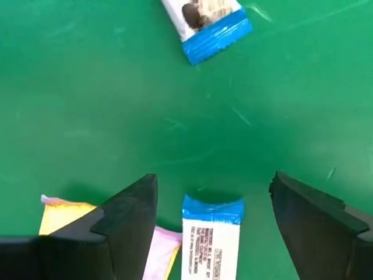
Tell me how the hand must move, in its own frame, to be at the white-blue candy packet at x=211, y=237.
0.1cm to the left; 3.8cm down; 0.9cm forward

